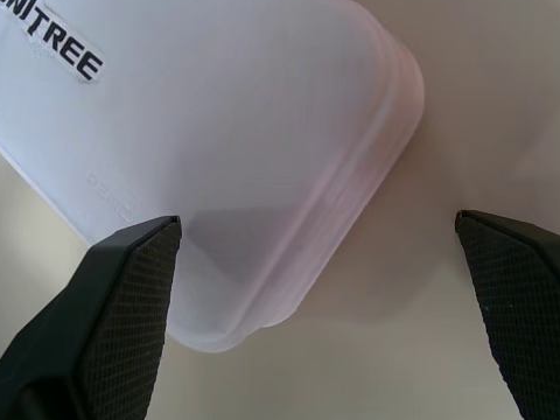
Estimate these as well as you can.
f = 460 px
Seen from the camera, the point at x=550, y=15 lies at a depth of 3.5 inches.
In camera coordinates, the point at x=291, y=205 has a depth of 3.5 inches.
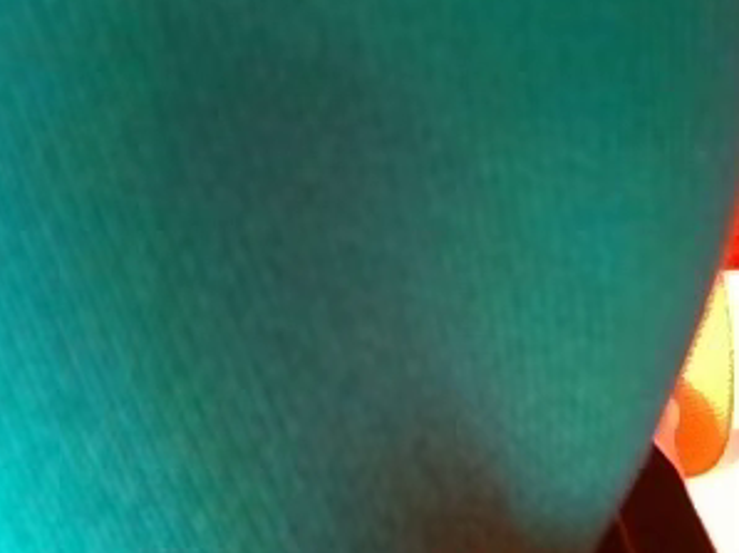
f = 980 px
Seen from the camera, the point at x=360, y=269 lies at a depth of 2.2 inches.
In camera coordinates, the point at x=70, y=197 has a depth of 2.0 inches.
